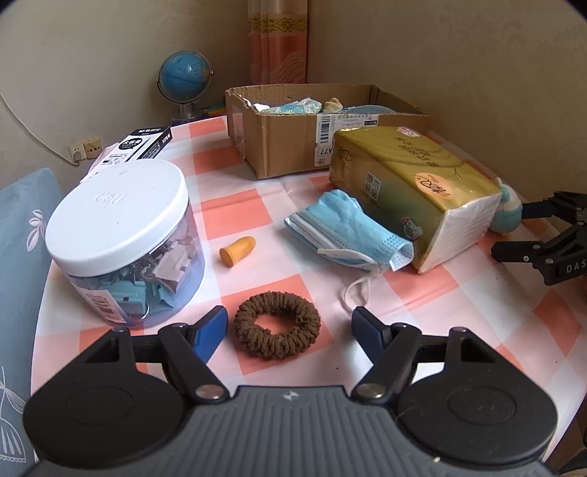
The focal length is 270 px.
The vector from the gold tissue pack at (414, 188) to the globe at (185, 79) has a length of 95.3 centimetres.
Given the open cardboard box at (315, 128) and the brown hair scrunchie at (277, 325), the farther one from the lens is the open cardboard box.
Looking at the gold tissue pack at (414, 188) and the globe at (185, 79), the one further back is the globe.
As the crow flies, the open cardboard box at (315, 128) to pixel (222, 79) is 104.1 centimetres.
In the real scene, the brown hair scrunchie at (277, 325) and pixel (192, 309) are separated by 5.7 centimetres, point to point.
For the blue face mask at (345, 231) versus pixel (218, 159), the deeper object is pixel (218, 159).
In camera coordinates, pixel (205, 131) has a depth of 36.7 centimetres.
